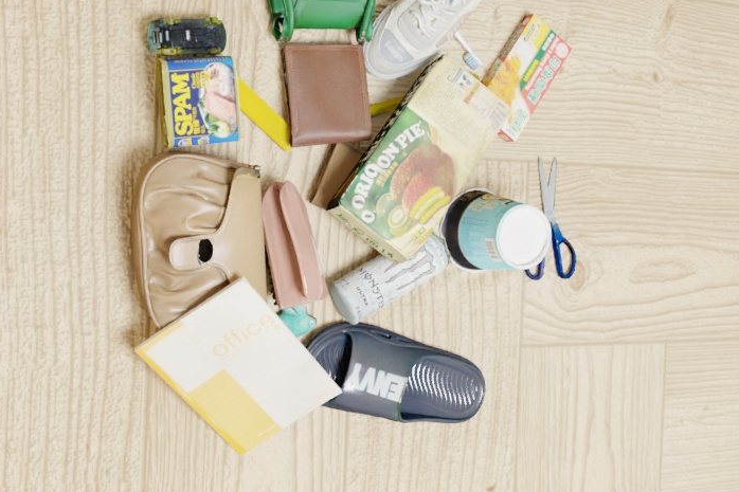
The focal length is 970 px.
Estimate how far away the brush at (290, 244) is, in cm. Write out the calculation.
Edge pixels: (280, 182), (302, 304)
Physical span across the view ≈ 14.4 cm
Apparent span = √((302 − 280)² + (304 − 182)²) = 124 px
Distance from the camera = focal length × physical span ÷ apparent span = 970 × 14.4 ÷ 124 = 112.6 cm
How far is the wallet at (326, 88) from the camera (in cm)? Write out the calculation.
Edge pixels: (324, 43), (324, 144)
Physical span across the view ≈ 12.0 cm
Apparent span = 144 − 43 = 101 px
Distance from the camera = focal length × physical span ÷ apparent span = 970 × 12.0 ÷ 101 = 115.2 cm
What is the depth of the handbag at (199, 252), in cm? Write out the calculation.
Edge pixels: (166, 153), (166, 326)
Physical span across the view ≈ 19.2 cm
Apparent span = 326 − 153 = 173 px
Distance from the camera = focal length × physical span ÷ apparent span = 970 × 19.2 ÷ 173 = 107.7 cm
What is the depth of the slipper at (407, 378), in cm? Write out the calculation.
Edge pixels: (306, 348), (484, 382)
Physical span across the view ≈ 22.2 cm
Apparent span = √((484 − 306)² + (382 − 348)²) = 181 px
Distance from the camera = focal length × physical span ÷ apparent span = 970 × 22.2 ÷ 181 = 119.0 cm
